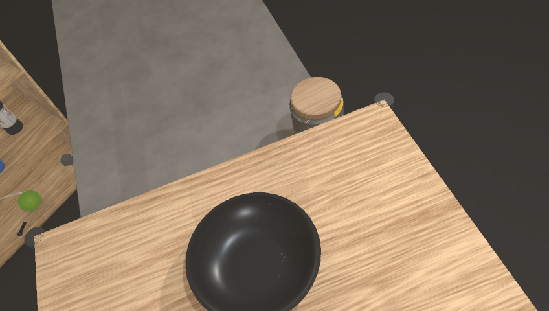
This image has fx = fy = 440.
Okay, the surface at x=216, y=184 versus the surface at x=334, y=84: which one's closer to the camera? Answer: The surface at x=216, y=184 is closer.
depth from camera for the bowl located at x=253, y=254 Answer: That's 16.2 inches.
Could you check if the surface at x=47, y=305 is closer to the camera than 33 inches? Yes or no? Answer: Yes.
